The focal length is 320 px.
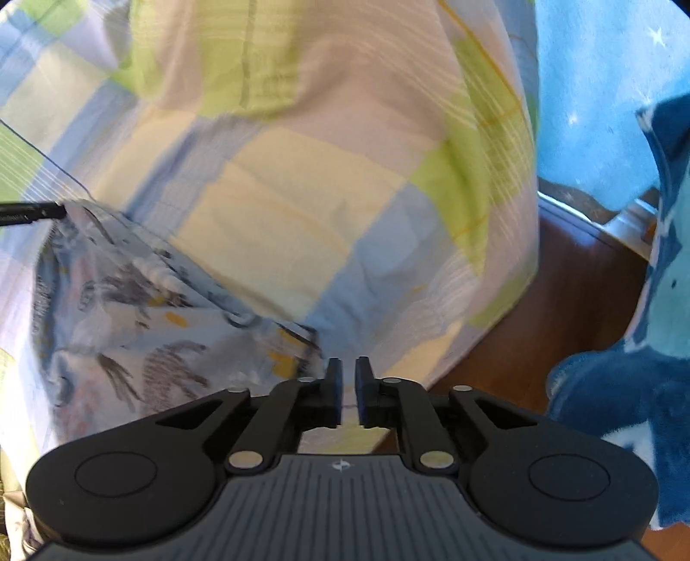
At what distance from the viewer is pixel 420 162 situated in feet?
0.715

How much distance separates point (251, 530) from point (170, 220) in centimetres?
29.0

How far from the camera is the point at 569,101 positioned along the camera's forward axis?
0.301 m

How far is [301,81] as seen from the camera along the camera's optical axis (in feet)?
0.713

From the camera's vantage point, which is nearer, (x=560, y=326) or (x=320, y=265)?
(x=320, y=265)

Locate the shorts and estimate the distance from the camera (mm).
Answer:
[151,327], 223 mm

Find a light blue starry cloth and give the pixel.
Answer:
(594,108)

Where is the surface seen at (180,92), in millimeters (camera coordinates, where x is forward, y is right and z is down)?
(299, -200, -248)

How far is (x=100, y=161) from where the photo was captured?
37.5 centimetres

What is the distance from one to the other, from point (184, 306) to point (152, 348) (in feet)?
0.146

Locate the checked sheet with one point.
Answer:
(280, 215)

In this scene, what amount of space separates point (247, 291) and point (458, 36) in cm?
22.5

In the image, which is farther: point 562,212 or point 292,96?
point 562,212

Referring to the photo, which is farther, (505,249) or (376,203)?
(505,249)

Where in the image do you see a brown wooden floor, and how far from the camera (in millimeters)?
[560, 294], 508 millimeters

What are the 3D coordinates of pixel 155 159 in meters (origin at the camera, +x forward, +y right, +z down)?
(0.317, -0.228, -0.164)

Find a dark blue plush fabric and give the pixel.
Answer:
(638, 367)

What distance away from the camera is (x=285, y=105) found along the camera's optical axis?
0.240m

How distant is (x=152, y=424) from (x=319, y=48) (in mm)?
250

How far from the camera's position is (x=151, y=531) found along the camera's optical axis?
0.034 m

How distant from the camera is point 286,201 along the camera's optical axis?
0.236m

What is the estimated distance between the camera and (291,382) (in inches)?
3.84
